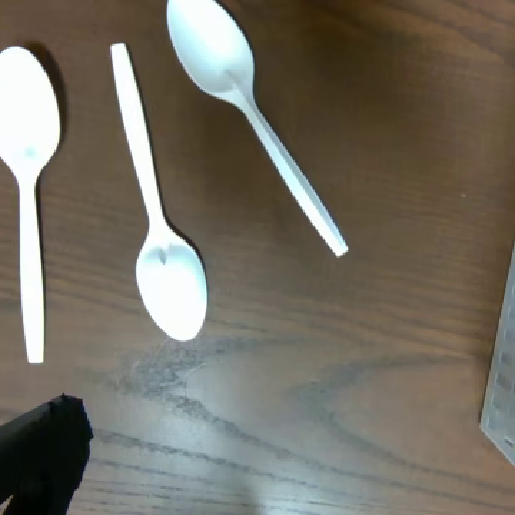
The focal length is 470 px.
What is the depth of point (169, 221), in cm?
26.4
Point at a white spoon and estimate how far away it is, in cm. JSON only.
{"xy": [206, 36], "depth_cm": 25.6}
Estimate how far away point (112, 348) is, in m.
0.263
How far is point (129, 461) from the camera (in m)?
0.267
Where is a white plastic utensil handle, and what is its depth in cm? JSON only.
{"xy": [32, 262], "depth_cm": 25.5}
